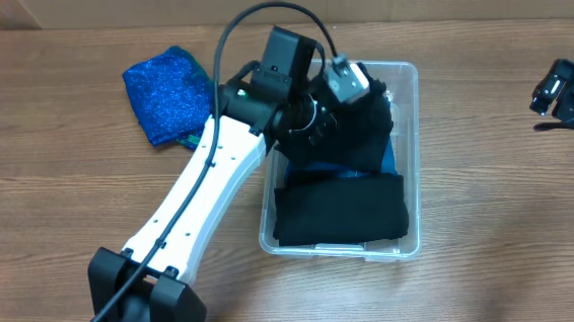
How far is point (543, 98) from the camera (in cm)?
56.7
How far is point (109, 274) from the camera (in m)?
0.412
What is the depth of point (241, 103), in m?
0.507
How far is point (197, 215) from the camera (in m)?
0.447
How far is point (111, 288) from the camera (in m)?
0.417
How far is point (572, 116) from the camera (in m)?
0.544
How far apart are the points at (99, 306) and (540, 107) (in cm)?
53.9
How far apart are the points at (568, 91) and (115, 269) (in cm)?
52.1
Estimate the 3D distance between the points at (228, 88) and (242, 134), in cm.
6.3
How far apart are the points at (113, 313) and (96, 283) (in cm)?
4.0
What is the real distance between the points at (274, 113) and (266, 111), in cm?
1.2
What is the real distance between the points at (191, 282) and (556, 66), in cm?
48.2
